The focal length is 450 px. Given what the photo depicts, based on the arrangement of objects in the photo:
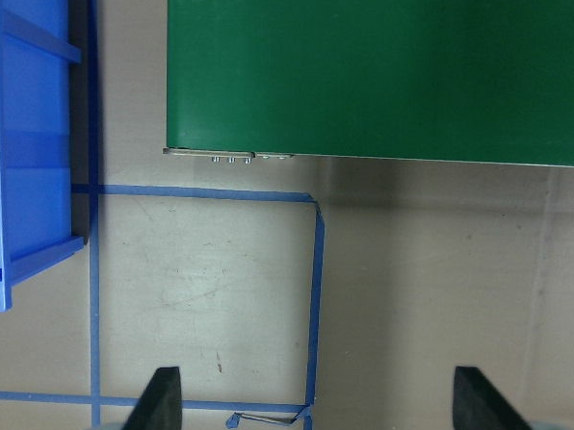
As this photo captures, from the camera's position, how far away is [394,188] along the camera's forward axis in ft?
1.527

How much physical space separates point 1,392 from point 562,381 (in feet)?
2.115

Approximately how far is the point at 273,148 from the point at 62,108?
0.214 meters

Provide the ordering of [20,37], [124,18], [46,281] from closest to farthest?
[20,37] < [124,18] < [46,281]

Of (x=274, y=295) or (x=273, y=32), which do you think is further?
(x=274, y=295)

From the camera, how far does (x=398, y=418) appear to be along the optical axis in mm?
524

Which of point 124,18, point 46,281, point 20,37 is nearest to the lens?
point 20,37

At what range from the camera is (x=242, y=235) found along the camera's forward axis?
477 millimetres

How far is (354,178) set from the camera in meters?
0.464

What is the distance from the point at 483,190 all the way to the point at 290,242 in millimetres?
209

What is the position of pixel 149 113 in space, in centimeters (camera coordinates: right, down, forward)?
(-13.7, -10.1, 45.1)

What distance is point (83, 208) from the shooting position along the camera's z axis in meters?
0.472

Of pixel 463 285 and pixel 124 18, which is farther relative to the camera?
pixel 463 285

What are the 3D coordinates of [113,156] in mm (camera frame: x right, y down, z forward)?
(-177, -60, 461)

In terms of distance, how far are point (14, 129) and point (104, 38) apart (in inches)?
5.27

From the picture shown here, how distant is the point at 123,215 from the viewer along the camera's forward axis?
1.552ft

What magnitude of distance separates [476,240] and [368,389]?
207 mm

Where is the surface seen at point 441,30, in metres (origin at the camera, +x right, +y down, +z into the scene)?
(0.130, -0.156, 0.377)

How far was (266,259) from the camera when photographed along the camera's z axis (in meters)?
0.482

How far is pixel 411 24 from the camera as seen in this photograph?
1.236 ft

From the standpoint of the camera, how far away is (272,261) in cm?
48.2

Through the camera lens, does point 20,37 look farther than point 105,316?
No

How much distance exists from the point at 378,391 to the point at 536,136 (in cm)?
32.0
